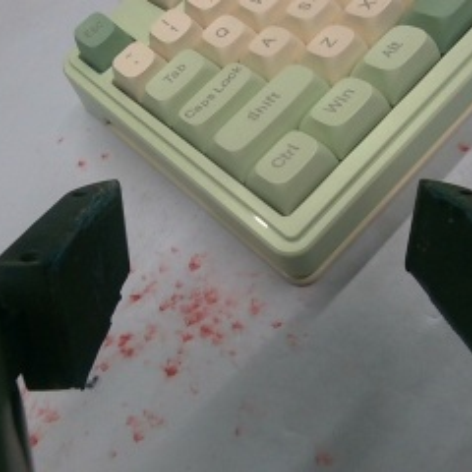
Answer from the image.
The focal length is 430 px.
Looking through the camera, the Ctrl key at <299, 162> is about 11.9 centimeters away.
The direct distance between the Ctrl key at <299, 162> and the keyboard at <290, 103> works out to 2.2 centimeters.
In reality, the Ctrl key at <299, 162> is 2.2 centimeters wide.
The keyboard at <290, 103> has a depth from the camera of 12.8 centimeters.
